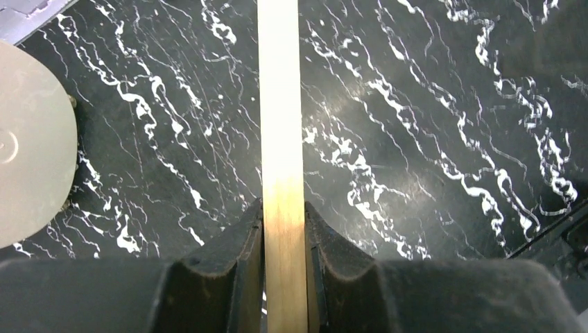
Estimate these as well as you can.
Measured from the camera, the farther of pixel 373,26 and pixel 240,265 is pixel 373,26.
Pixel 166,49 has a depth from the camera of 45.2 centimetres.
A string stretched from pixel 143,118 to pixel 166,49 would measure 11.1 centimetres.
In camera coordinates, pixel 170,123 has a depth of 45.0 centimetres.
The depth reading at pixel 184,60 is 45.1 centimetres.
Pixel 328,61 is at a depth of 44.7 centimetres.
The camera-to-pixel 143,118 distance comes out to 45.1 centimetres.
